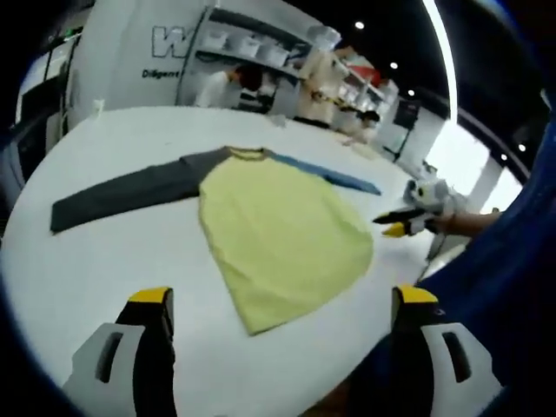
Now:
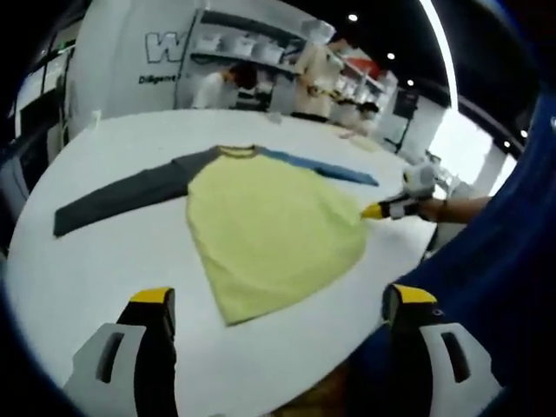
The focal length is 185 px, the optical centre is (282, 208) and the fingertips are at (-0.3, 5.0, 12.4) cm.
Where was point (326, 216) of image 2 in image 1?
[336, 224]
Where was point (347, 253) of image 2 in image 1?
[357, 262]
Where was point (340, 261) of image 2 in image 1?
[351, 270]
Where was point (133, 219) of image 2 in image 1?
[141, 217]
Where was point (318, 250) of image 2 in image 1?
[329, 258]
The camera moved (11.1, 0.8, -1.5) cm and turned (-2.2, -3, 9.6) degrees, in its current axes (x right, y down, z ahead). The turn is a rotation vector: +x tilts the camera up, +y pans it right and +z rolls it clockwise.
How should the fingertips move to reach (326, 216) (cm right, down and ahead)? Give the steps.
Match in image 1: (336, 224)
Lens distortion: too large to triangulate
Depth by eye ~ 37.2 cm
Right of the camera ~ 9.0 cm
Down from the camera ~ 1.7 cm
Offset = (right, down, depth) - fingertips = (9.0, 1.7, 37.2) - (-0.3, 5.0, 12.4) = (9.3, -3.3, 24.8) cm
Between the fingers? no
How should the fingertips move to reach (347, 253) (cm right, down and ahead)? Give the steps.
Match in image 1: (357, 262)
Lens distortion: too large to triangulate
Depth by eye ~ 30.5 cm
Right of the camera ~ 11.6 cm
Down from the camera ~ 7.9 cm
Offset = (right, down, depth) - fingertips = (11.6, 7.9, 30.5) - (-0.3, 5.0, 12.4) = (11.9, 2.9, 18.1) cm
Between the fingers? no
